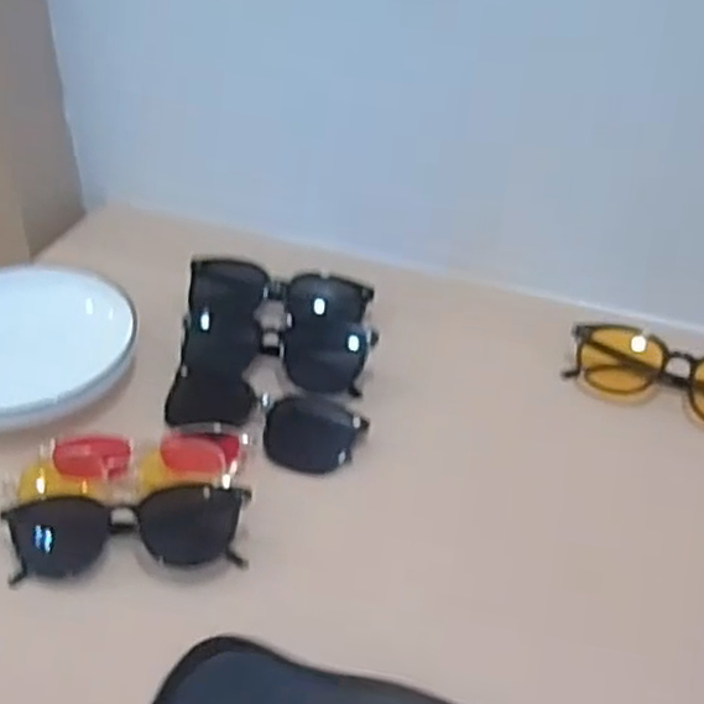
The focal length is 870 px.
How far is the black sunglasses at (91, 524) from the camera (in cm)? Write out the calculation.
Opposite edges: (1, 521), (247, 502)
Actual size ≈ 14.3 cm
Size in pixels = √((247 − 1)² + (521 − 502)²) = 247 px
Depth = focal length × actual size ÷ size in pixels = 870 × 14.3 ÷ 247 = 50.4 cm
